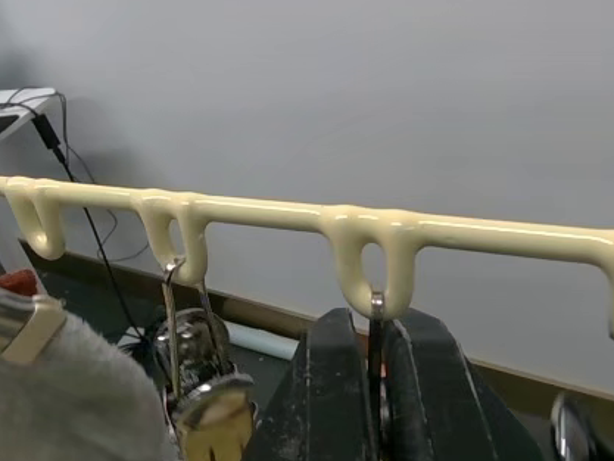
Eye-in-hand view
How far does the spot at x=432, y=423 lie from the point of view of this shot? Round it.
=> Looks like 0.07m.
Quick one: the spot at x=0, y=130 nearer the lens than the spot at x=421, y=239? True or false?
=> false
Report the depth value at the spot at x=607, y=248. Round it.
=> Close to 0.08m.
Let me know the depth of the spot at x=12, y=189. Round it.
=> I'd estimate 0.15m.
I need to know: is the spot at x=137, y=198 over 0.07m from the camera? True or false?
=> true
